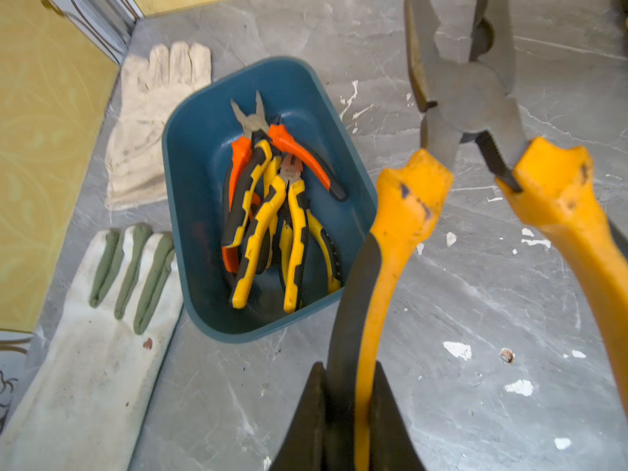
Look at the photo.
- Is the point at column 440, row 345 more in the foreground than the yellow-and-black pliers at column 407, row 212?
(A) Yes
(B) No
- B
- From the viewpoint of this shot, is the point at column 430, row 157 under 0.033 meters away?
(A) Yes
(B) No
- B
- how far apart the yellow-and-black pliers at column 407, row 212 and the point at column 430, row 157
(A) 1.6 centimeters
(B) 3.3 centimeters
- A
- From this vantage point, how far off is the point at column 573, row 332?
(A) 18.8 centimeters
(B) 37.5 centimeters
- A
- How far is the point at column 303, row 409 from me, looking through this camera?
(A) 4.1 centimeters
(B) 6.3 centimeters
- B
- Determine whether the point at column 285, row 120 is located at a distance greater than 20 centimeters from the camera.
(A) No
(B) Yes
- B
